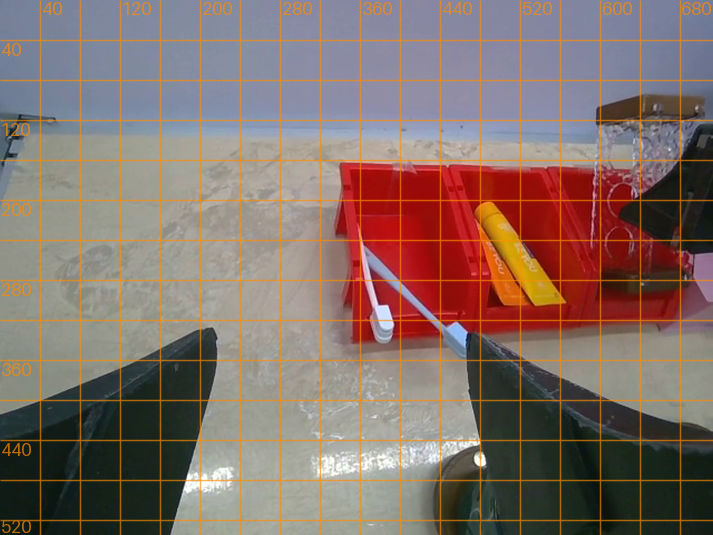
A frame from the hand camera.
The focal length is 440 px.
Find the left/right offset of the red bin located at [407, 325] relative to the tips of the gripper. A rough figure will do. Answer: With respect to the gripper tips, the lateral displacement of the red bin located at [407, 325] is 5 cm right.
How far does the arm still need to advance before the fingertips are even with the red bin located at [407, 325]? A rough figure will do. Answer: For the fingertips to be even with the red bin located at [407, 325], the arm must advance 16 cm.
